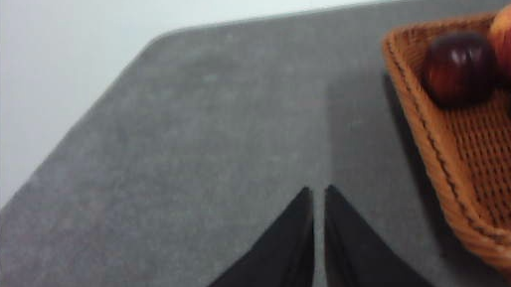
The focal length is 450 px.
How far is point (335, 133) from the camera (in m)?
0.404
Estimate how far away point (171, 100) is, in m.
0.512
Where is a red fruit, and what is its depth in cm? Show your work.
Position in the image: (458, 71)
Edge pixels: (422, 69), (496, 69)
Span in pixels = 496 - 422 = 74 px
Real span ≈ 6.0 cm
Depth = focal length × real span / span in pixels = 450 × 6.0 / 74 = 36.5 cm
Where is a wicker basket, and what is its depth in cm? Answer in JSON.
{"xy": [472, 146], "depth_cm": 34.5}
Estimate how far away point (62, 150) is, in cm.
44.5
